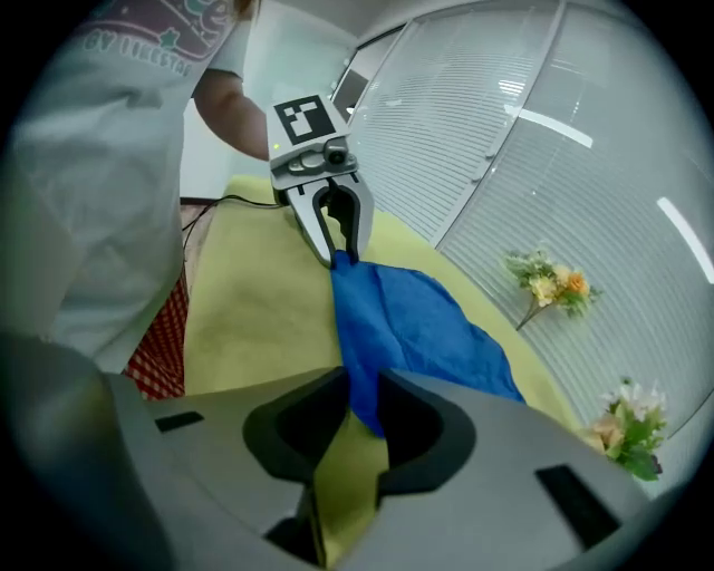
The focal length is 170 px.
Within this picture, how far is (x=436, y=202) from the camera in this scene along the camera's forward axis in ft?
1.836

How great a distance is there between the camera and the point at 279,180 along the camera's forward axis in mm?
158

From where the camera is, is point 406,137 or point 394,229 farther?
point 406,137

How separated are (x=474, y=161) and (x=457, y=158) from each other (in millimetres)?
67

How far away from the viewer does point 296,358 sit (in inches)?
4.18

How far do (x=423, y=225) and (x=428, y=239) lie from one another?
61mm

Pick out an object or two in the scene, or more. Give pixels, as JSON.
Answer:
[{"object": "towel", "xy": [359, 396]}]

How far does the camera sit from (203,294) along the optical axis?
10.3 cm

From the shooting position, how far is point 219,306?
10.4 centimetres

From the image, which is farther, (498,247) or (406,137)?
(406,137)

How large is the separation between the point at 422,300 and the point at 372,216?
12.7 cm

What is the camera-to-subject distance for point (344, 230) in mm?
227

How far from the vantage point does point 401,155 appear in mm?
672

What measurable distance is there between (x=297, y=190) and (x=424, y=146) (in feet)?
2.348

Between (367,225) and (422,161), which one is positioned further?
(422,161)

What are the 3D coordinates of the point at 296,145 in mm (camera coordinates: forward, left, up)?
(132, 64, 138)

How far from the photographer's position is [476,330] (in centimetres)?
20.8

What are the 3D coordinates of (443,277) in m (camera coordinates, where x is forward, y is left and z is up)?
(0.370, -0.192, 0.018)
